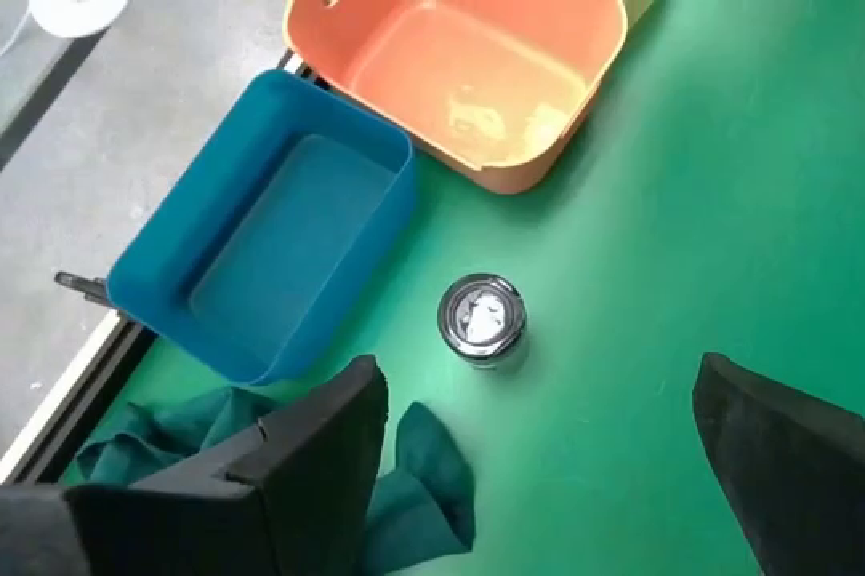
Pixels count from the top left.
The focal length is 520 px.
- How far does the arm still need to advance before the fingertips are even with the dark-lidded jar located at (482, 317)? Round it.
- Around 14cm forward.
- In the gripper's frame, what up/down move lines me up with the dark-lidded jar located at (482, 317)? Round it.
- The gripper should go 4cm down.
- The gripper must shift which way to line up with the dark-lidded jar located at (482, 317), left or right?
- Left, as far as I can tell.
